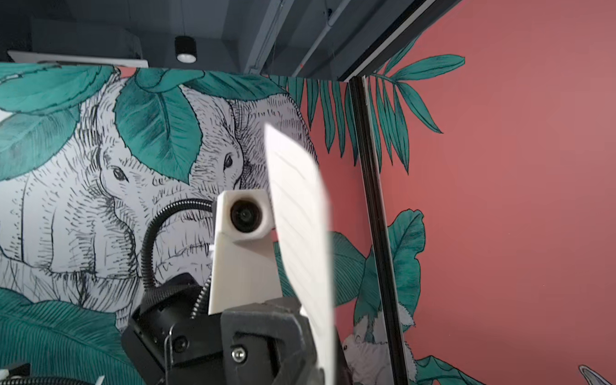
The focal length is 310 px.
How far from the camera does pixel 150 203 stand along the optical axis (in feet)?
2.249

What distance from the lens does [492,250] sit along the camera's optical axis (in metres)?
0.588

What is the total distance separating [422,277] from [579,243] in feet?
1.168

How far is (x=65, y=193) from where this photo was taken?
2.097ft

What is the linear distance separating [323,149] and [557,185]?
1.742 feet

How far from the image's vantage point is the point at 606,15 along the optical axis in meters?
0.418

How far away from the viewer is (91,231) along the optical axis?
0.647m

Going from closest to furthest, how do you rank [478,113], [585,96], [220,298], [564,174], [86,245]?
[220,298] < [585,96] < [564,174] < [478,113] < [86,245]

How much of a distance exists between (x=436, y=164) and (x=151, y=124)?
650 millimetres

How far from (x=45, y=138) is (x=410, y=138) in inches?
31.20

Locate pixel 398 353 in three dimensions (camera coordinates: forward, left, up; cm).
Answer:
(84.2, -25.6, -42.0)

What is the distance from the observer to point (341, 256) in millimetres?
843

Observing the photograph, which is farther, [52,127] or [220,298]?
[52,127]

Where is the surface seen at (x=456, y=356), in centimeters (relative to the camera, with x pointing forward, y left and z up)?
(68.1, -33.9, -35.0)

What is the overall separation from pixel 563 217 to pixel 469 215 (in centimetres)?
17.1

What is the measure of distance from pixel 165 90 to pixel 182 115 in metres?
0.063

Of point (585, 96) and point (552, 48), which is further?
point (552, 48)

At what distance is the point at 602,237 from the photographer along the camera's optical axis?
16.95 inches

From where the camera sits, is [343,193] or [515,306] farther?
[343,193]

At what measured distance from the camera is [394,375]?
2.780ft

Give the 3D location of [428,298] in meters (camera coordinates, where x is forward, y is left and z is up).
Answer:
(0.747, -0.300, -0.245)

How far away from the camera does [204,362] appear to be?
6.71 inches

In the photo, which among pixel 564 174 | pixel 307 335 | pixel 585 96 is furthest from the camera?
pixel 564 174
